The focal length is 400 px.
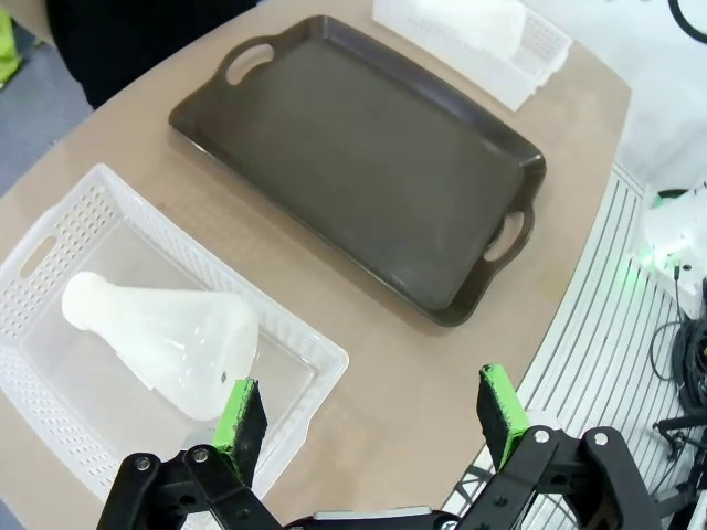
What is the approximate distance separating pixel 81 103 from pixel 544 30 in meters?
1.774

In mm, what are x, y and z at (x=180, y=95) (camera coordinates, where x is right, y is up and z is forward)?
(-216, 219, 438)

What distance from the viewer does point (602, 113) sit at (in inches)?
22.97

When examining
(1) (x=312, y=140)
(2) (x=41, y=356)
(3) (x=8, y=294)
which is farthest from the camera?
(1) (x=312, y=140)

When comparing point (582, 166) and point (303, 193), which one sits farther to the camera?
point (582, 166)

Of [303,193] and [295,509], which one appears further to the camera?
[303,193]

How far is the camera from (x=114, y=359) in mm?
325

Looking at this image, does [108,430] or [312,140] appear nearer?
[108,430]

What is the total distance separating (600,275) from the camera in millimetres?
627

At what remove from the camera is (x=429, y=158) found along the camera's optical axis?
45.9 cm

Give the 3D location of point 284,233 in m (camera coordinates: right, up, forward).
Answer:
(-0.069, 0.037, 0.399)

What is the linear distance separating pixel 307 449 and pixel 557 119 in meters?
0.577

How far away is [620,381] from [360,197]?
544 mm

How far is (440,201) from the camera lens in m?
0.441

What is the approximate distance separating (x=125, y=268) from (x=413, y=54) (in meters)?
0.481

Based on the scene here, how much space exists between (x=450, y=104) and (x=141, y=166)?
15.32 inches

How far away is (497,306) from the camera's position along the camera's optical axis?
414 millimetres

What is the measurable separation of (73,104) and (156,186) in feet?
5.123

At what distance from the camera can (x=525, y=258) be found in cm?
44.1

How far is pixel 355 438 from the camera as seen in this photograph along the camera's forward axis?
1.129 ft

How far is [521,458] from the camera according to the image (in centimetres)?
8.3

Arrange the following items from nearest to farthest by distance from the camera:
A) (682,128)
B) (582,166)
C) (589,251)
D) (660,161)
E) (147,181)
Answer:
(147,181)
(582,166)
(589,251)
(682,128)
(660,161)

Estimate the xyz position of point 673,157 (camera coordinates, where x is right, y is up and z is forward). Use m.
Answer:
(1.284, 0.452, 1.193)
